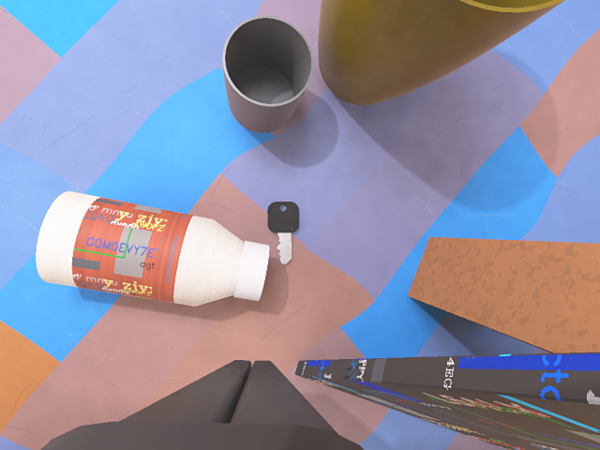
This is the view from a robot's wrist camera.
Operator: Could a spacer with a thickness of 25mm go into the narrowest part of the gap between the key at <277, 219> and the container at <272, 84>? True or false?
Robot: true
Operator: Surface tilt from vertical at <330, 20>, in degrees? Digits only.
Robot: 6
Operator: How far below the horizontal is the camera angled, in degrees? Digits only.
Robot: 81
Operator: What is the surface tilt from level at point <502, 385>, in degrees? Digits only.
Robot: 90
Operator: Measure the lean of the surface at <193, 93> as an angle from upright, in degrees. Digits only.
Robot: 90
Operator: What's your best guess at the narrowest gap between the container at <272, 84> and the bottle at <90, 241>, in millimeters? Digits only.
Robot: 56
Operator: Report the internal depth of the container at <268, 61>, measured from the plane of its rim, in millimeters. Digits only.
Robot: 52
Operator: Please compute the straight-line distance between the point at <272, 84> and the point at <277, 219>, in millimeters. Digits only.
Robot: 79
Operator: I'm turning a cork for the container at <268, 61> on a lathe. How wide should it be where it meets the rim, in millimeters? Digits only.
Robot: 39
